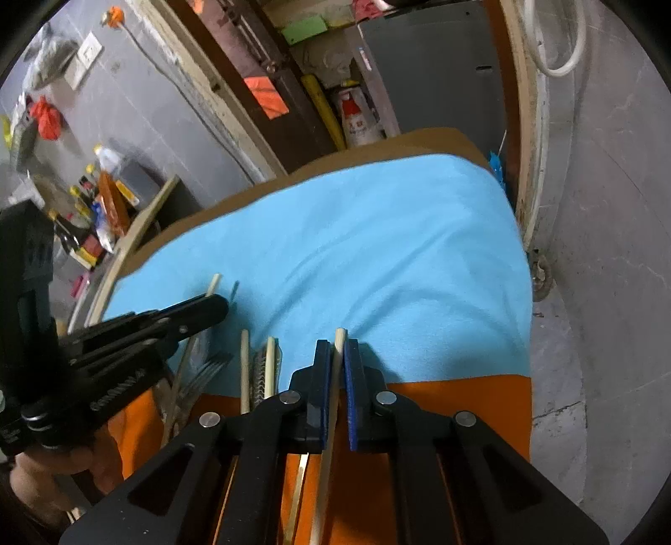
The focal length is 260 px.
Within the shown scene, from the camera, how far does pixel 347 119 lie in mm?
1280

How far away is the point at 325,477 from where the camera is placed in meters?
0.093

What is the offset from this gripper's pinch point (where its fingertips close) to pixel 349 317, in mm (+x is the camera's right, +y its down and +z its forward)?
(8, -17, 5)

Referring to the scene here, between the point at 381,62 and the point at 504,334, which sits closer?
the point at 504,334

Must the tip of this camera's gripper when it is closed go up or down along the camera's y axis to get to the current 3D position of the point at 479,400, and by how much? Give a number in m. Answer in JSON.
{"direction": "down", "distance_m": 0.019}

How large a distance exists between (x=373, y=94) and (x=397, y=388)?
1.275m

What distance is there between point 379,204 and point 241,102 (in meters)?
0.575

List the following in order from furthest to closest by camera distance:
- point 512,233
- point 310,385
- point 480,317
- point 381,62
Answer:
point 381,62 > point 512,233 > point 480,317 > point 310,385

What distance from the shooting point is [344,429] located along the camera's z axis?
4.27 inches

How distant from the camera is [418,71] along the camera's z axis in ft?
1.999

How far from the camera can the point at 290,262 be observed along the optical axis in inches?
6.51

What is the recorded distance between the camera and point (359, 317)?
13.1cm

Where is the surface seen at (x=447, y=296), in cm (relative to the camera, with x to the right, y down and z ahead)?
(5.6, 0.8, 11.7)

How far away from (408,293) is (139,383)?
0.426ft

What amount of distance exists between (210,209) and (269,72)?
3.913 feet

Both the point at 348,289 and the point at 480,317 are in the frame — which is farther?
the point at 348,289

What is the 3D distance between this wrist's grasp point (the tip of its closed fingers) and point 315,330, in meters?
0.018

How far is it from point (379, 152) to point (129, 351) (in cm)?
20.5

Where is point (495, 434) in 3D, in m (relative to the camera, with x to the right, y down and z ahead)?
(0.049, 0.046, 0.055)

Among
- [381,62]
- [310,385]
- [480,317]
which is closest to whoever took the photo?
[310,385]

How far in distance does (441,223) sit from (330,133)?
148.8 cm

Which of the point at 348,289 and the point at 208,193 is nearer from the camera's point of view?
the point at 348,289

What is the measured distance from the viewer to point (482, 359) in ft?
0.341

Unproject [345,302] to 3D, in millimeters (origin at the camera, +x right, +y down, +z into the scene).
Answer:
(7, 12, 138)

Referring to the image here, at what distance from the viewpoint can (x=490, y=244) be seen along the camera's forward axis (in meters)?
0.125

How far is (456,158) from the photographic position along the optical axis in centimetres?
15.3

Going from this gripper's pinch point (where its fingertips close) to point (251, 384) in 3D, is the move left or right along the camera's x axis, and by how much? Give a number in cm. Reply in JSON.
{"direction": "left", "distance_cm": 5.0}
